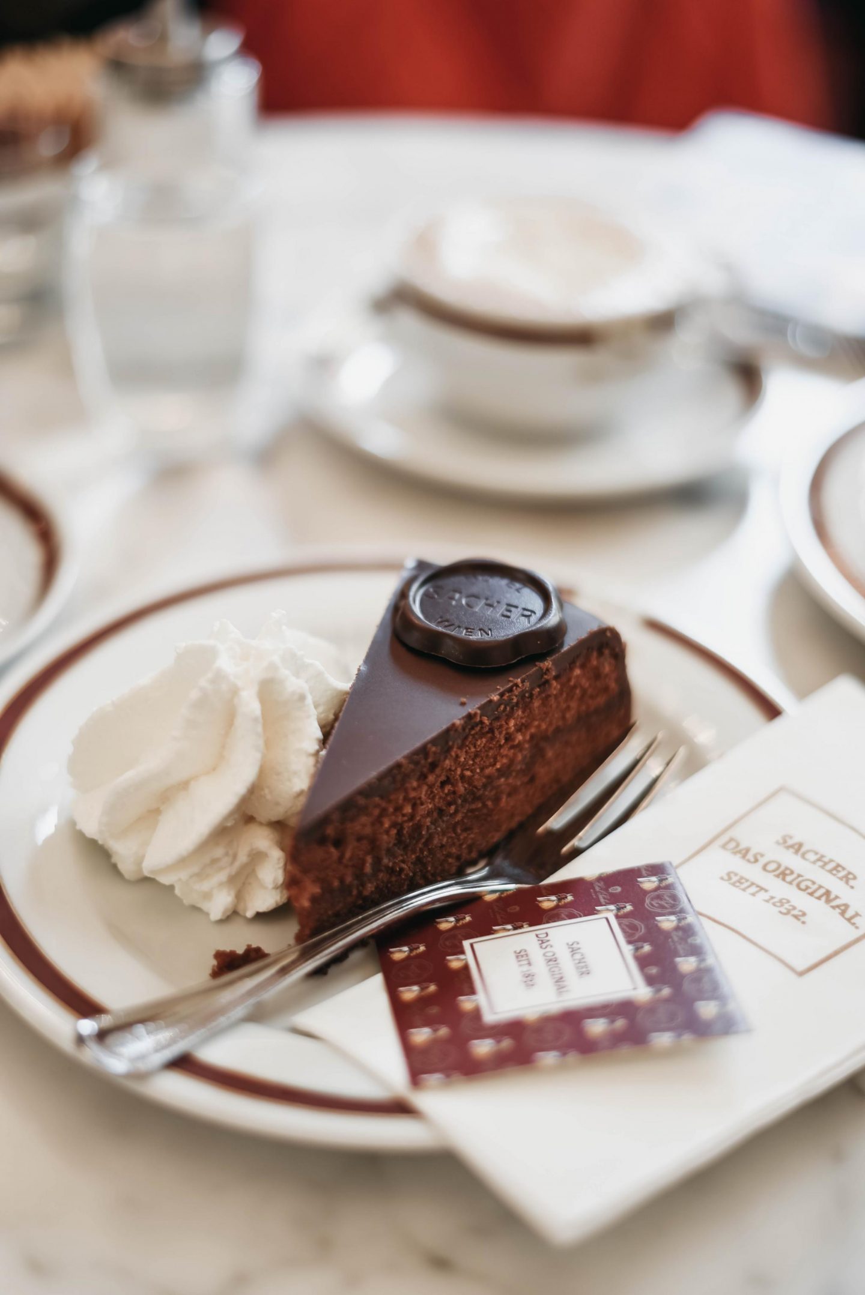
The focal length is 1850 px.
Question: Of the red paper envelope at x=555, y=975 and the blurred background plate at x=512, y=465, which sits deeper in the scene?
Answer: the blurred background plate

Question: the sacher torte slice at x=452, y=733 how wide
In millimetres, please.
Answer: 57 mm

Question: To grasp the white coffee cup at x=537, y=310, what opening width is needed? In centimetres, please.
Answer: 10.4 cm

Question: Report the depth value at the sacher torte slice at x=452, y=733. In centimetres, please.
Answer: 45.7 cm

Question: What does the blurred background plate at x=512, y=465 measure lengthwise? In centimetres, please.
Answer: 14.9 cm

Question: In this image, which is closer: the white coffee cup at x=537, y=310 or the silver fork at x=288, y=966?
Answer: the silver fork

